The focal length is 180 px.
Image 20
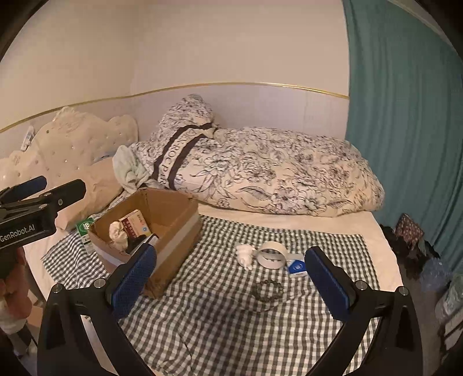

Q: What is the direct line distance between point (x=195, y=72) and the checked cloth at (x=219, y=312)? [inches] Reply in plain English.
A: It comes to 63.6 inches.
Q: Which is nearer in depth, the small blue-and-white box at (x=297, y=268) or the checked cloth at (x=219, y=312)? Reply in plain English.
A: It looks like the checked cloth is nearer.
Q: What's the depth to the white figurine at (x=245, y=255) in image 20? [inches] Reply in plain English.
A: Roughly 18.2 inches.
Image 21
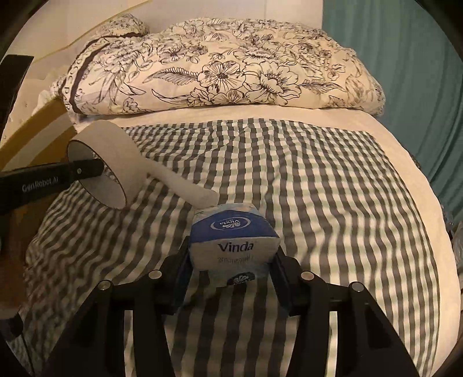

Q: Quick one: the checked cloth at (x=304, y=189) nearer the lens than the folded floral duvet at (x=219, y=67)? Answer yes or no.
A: yes
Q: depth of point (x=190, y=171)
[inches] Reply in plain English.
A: I'd say 8.9 inches.
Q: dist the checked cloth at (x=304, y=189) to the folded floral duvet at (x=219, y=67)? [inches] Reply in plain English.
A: Best guess: 12.9 inches.
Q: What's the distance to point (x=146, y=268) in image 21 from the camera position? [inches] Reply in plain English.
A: The depth is 5.6 inches.
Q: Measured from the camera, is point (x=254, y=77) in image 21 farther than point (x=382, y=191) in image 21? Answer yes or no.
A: yes
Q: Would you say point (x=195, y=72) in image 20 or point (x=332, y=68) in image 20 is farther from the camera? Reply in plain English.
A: Probably point (x=195, y=72) in image 20.
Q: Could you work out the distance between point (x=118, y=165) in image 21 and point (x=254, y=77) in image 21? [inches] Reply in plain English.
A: Estimated: 13.8 inches.
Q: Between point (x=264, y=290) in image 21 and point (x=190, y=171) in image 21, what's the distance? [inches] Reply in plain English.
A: Roughly 6.5 inches.
